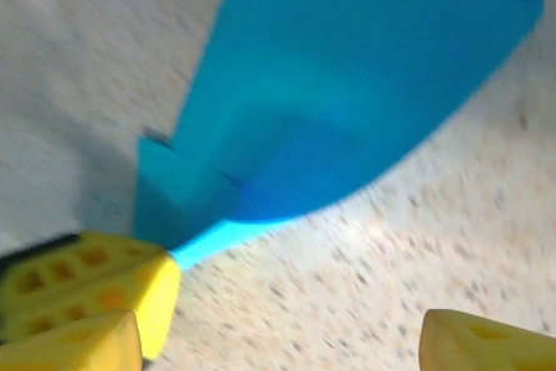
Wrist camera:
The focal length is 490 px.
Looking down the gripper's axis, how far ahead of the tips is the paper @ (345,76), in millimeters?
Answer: 84 mm
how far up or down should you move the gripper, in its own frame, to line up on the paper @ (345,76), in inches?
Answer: 1.0 in up
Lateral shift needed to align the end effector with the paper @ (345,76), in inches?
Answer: 0.9 in to the right
